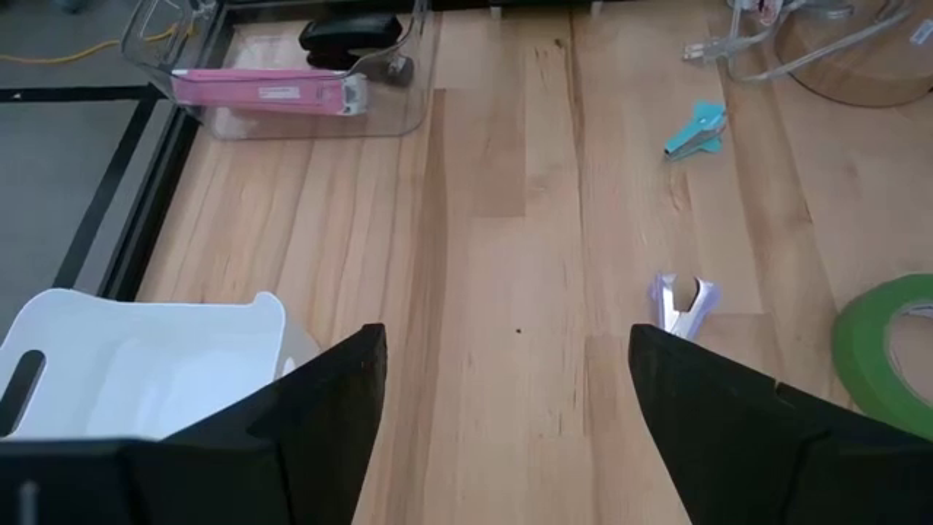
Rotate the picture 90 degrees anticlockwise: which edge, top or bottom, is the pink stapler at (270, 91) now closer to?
bottom
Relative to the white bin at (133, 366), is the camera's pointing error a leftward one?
no
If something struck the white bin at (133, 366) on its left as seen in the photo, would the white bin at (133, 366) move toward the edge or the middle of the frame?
the middle
